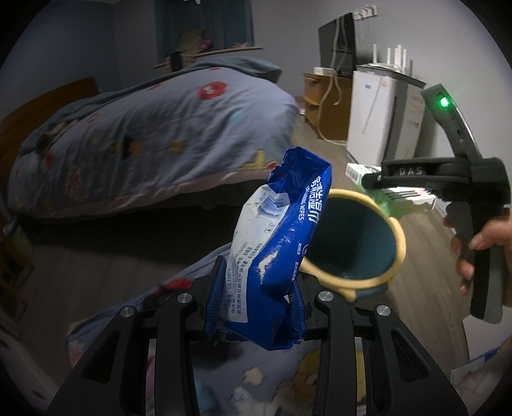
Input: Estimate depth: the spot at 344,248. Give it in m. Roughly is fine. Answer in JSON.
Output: {"estimate_m": 0.53}
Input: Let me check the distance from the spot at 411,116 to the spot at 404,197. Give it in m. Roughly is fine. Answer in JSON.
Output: {"estimate_m": 0.78}
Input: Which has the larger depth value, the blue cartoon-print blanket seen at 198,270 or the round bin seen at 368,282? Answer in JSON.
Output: {"estimate": "blue cartoon-print blanket"}
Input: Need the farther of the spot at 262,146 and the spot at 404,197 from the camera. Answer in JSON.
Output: {"estimate": "spot at 262,146"}
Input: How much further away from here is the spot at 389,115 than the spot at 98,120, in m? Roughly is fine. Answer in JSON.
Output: {"estimate_m": 0.13}
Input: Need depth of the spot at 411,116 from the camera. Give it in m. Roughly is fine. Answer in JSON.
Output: {"estimate_m": 0.60}
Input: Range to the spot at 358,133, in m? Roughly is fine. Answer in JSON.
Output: {"estimate_m": 0.92}
